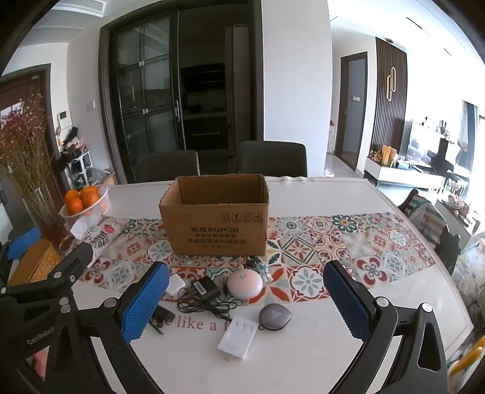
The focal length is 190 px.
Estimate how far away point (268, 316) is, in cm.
29.3
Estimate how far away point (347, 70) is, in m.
2.503
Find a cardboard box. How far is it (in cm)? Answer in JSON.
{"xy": [215, 221], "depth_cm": 38.4}
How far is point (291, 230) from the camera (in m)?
0.529
